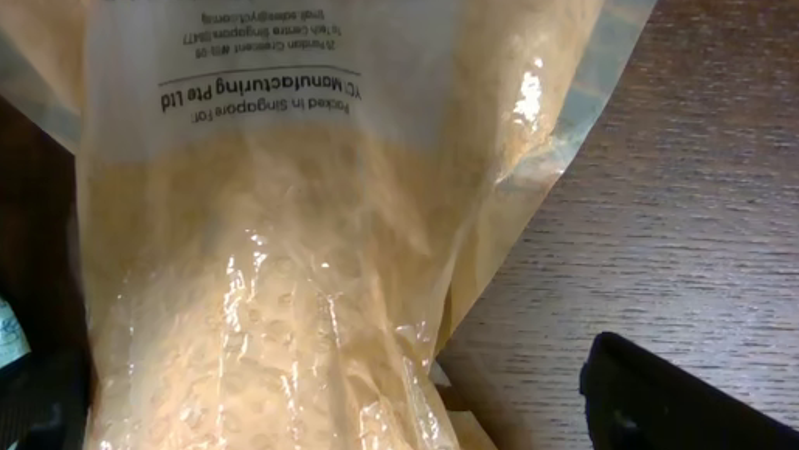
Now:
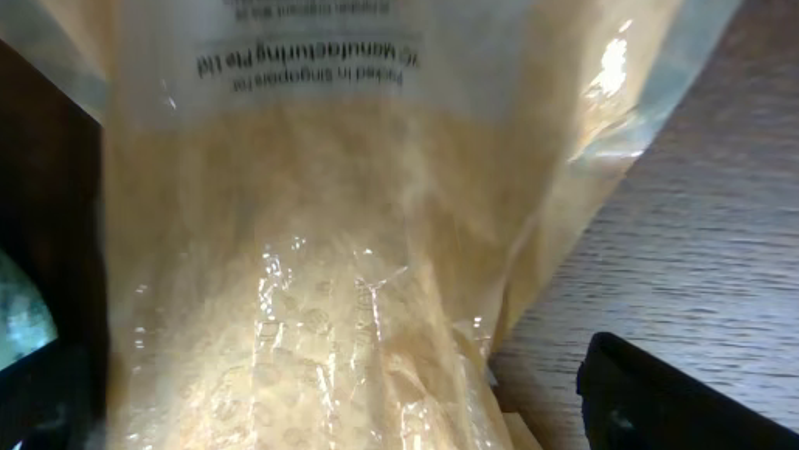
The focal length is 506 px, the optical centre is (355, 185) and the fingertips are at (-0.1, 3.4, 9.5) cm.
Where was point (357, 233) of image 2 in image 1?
[314, 248]
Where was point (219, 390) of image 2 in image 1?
[188, 400]
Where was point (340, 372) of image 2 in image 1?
[303, 379]
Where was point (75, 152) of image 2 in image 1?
[46, 177]
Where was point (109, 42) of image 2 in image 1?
[80, 80]
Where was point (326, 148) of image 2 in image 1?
[283, 171]
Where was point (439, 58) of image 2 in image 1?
[379, 91]
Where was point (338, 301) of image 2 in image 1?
[299, 312]
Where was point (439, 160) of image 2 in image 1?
[383, 181]
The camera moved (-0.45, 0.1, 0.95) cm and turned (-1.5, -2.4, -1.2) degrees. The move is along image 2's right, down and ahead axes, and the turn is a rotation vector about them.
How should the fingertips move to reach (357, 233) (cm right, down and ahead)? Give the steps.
Match in image 1: (314, 248)
Lens distortion: small
With the camera's turn undone = (314, 248) rotated by (1.5, 2.4, 1.2) degrees = (334, 234)
Parallax in x = 334 - 357 = -23 px
Pixels from centre = 334 - 355 = -21 px
Depth = (focal length * move right - pixels from centre * move ahead) / parallax = (506 * (-0.45) - (-21) * 0.95) / (-23) = (-227.7 - (-19.95)) / (-23) = -207.75 / (-23) = 9.0 cm
Right of the camera = (x - centre x) * depth / focal length = (357 - 355) * 9.0 / 506 = 0.0 cm
Down from the camera = (y - centre y) * depth / focal length = (233 - 185) * 9.0 / 506 = 0.9 cm
From the fingertips = (right, down, depth) - fingertips = (0.0, 0.9, 9.0) - (-0.1, 3.4, 9.5) = (0.1, -2.5, -0.5) cm
Between the fingers? no
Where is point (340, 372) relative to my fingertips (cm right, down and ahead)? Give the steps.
Match in image 1: (303, 379)
Lens distortion: small
With the camera's turn undone = (303, 379) rotated by (1.5, 2.4, 1.2) degrees = (321, 362)
Parallax in x = 321 - 340 = -19 px
Pixels from centre = 321 - 355 = -34 px
Depth = (focal length * move right - pixels from centre * move ahead) / parallax = (506 * (-0.45) - (-34) * 0.95) / (-19) = (-227.7 - (-32.3)) / (-19) = -195.4 / (-19) = 10.3 cm
Right of the camera = (x - centre x) * depth / focal length = (340 - 355) * 10.3 / 506 = -0.3 cm
Down from the camera = (y - centre y) * depth / focal length = (372 - 185) * 10.3 / 506 = 3.8 cm
From the fingertips = (right, down, depth) - fingertips = (-0.3, 3.8, 10.3) - (-0.1, 3.4, 9.5) = (-0.2, 0.4, 0.8) cm
Between the fingers? yes
